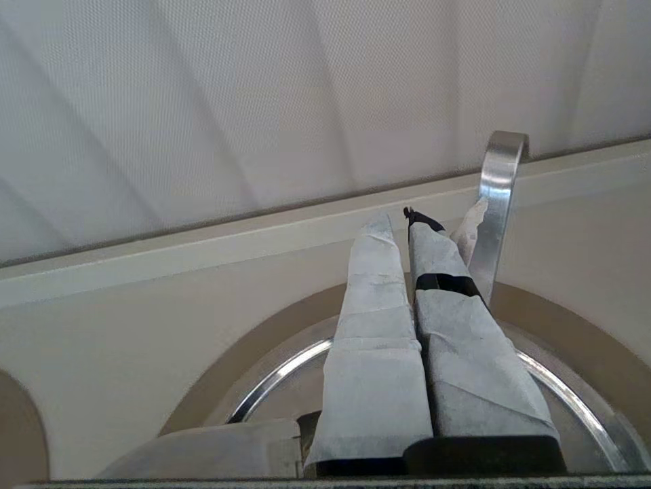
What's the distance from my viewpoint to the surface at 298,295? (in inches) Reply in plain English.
From where the picture was taken, the surface at 298,295 is about 12.6 in away.
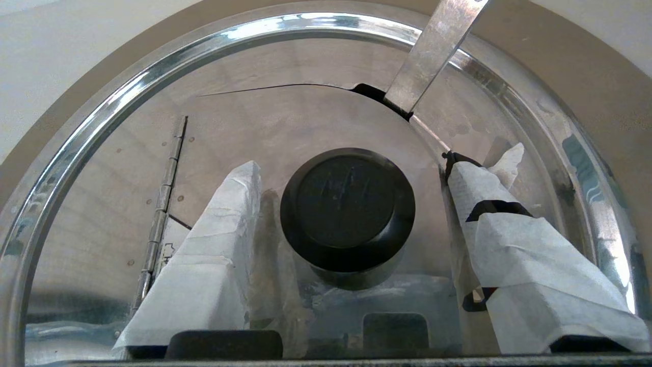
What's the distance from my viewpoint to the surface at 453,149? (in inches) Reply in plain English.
From where the picture was taken, the surface at 453,149 is about 5.5 in away.
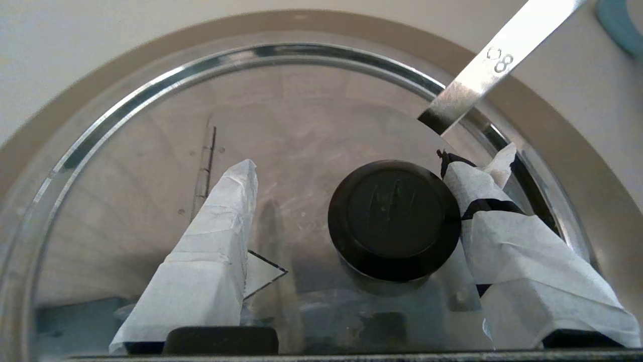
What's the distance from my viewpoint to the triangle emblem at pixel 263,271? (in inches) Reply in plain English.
From where the picture was taken, the triangle emblem at pixel 263,271 is about 5.5 in away.
